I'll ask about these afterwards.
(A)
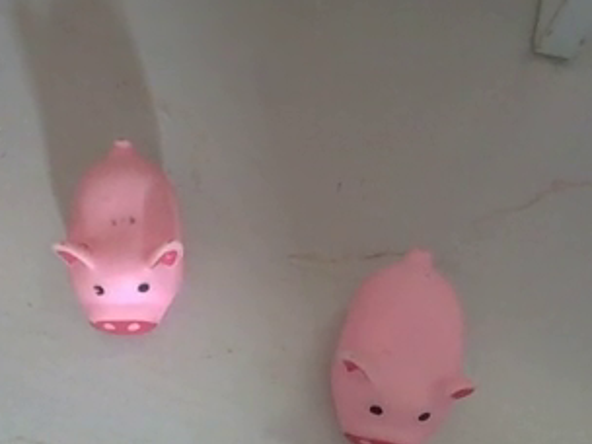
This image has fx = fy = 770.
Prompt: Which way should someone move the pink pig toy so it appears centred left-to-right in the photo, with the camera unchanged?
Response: right

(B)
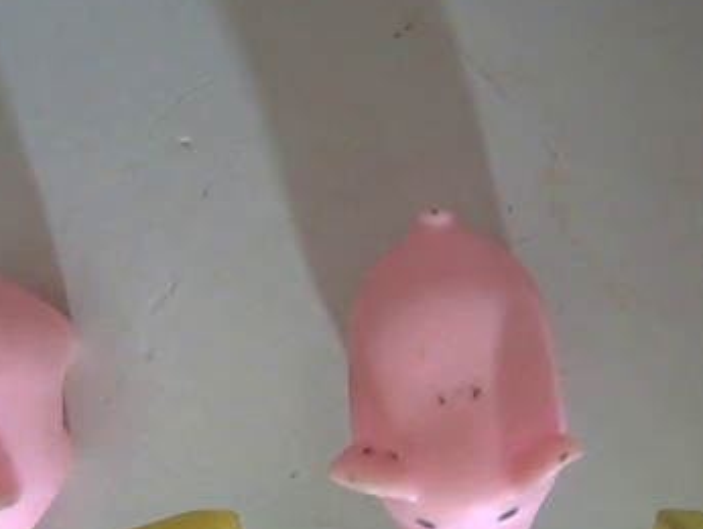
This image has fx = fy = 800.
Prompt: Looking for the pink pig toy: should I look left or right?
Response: right

